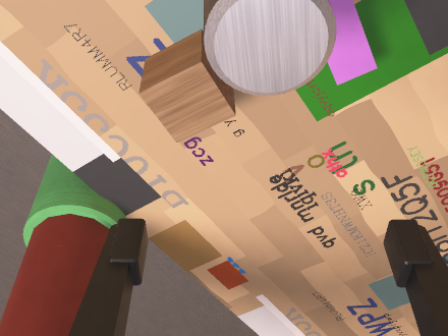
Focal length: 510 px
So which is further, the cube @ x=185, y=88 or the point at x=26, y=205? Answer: The point at x=26, y=205
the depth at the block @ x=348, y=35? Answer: About 0.311 m
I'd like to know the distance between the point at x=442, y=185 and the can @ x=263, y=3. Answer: About 0.311 m
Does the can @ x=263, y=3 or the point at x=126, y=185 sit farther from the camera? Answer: The point at x=126, y=185
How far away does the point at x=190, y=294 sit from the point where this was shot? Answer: About 1.540 m
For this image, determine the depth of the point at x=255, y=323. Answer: About 0.561 m
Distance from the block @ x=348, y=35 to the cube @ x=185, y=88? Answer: About 0.106 m
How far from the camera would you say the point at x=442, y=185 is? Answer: About 0.435 m
